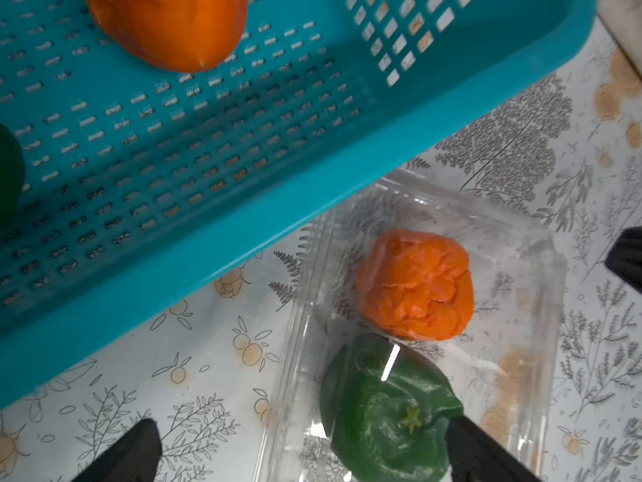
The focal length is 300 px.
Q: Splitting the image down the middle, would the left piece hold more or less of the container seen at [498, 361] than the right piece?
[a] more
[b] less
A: [b]
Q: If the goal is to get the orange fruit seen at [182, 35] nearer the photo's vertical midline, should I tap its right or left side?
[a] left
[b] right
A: [a]
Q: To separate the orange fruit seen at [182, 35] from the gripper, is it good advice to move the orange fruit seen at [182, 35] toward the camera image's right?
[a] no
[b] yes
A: [a]
